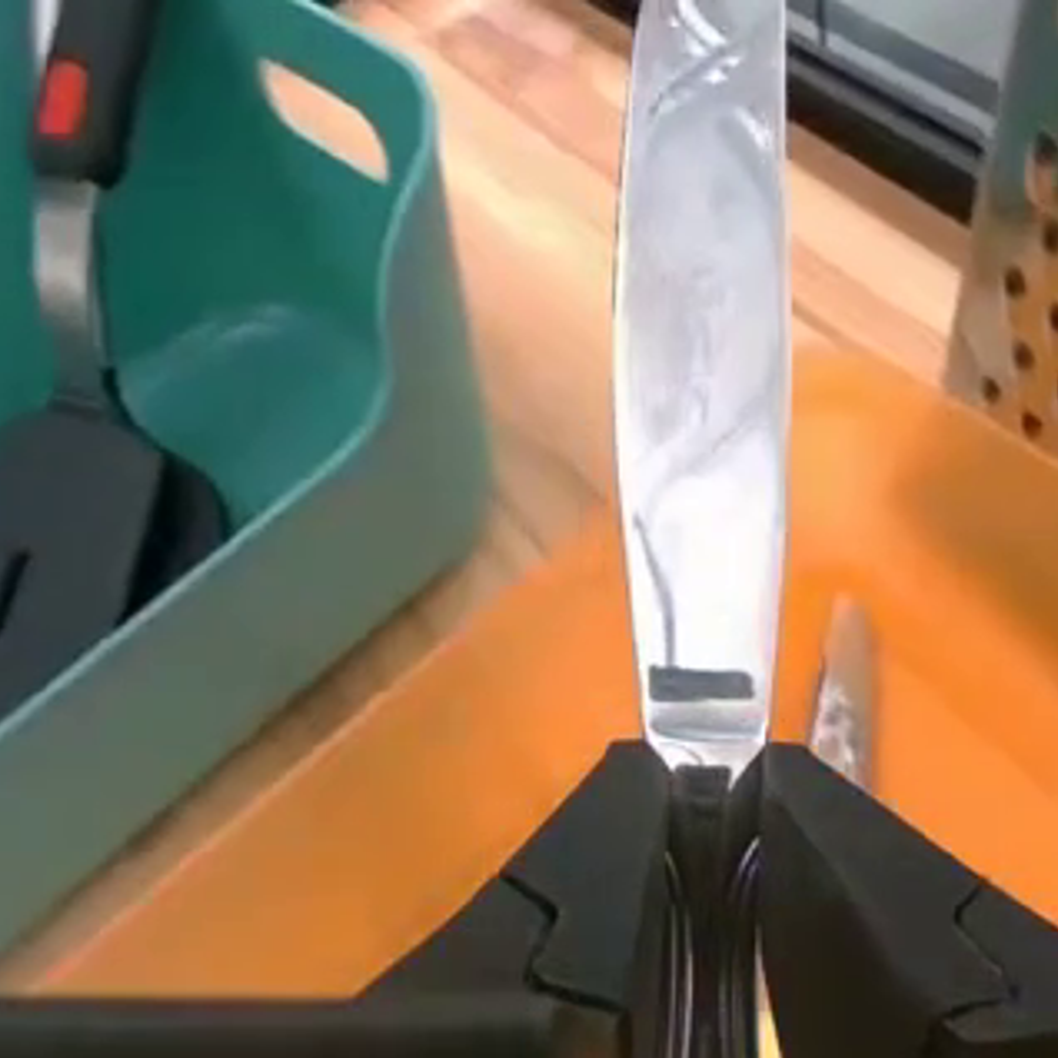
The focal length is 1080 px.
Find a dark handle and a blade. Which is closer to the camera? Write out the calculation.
Dark handle: at (94, 151), depth ≈ 27.8 cm
Blade: at (703, 201), depth ≈ 11.6 cm
Comparison: 11.6 < 27.8
Closer: blade
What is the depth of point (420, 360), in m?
0.24
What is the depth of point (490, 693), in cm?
28.8
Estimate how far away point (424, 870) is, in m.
0.27
